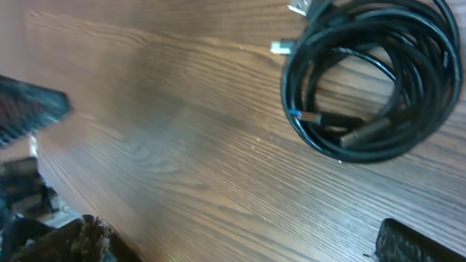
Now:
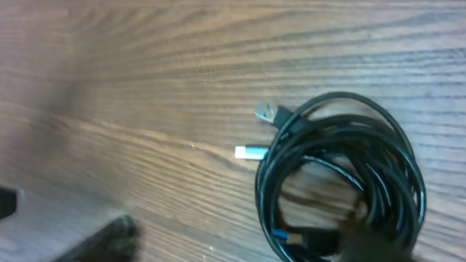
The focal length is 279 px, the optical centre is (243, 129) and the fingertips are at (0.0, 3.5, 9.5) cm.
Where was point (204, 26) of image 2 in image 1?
out of view
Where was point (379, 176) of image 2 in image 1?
[413, 66]
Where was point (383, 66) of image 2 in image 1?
out of view
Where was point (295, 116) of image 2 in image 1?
[327, 4]
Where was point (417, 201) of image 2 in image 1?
[450, 92]
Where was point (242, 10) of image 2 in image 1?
out of view
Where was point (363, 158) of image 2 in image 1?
[395, 46]
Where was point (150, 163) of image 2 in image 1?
[207, 67]
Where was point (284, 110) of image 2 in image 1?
out of view
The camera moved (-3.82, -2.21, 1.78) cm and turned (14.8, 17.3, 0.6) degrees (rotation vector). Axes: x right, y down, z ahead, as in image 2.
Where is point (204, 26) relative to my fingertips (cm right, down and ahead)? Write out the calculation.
In image 1: out of view, so can't triangulate
Depth by eye ~ 25.0 cm
Right of the camera = (x - centre x) * depth / focal length = (204 - 243) * 25.0 / 279 = -3.5 cm
Down from the camera = (y - centre y) * depth / focal length = (26 - 129) * 25.0 / 279 = -9.2 cm
Offset = (right, down, depth) - fingertips = (-3.5, -9.2, 25.0) - (0.0, 3.5, 9.5) = (-3.5, -12.7, 15.5) cm
Would the fingertips close on that exact spot? no
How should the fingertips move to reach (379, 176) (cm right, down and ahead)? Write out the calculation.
In image 1: (413, 66)
Lens distortion: small
With the camera's turn undone = (413, 66) rotated by (-14.8, -17.3, -0.6) degrees = (310, 142)
Disparity in x = 310 - 379 = -69 px
Pixels from centre = 310 - 243 = 67 px
Depth = (focal length * move right - pixels from centre * move ahead) / disparity = (279 * (-3.82) - 67 * 1.78) / (-69) = (-1065.78 - 119.26) / (-69) = -1185.04 / (-69) = 17.2 cm
Right of the camera = (x - centre x) * depth / focal length = (379 - 243) * 17.2 / 279 = 8.4 cm
Down from the camera = (y - centre y) * depth / focal length = (176 - 129) * 17.2 / 279 = 2.9 cm
Offset = (right, down, depth) - fingertips = (8.4, 2.9, 17.2) - (0.0, 3.5, 9.5) = (8.4, -0.6, 7.7) cm
Would the fingertips close on that exact spot? no
